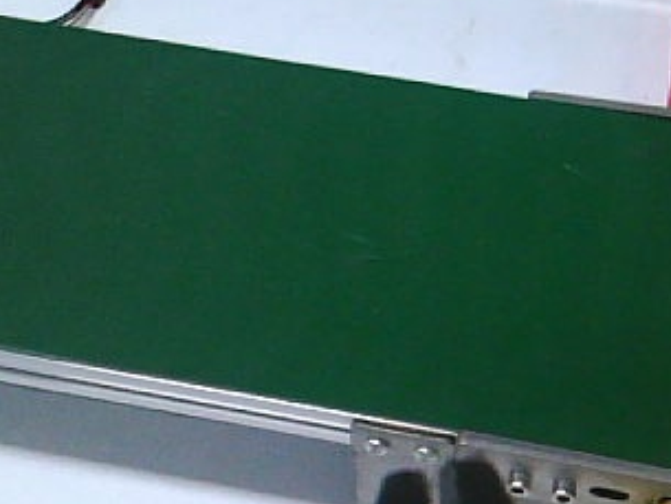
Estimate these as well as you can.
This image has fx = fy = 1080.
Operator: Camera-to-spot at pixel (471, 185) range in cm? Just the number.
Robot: 39.1
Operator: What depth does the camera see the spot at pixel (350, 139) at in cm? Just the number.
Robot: 40.7
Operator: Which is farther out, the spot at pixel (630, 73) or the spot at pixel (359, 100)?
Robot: spot at pixel (630, 73)
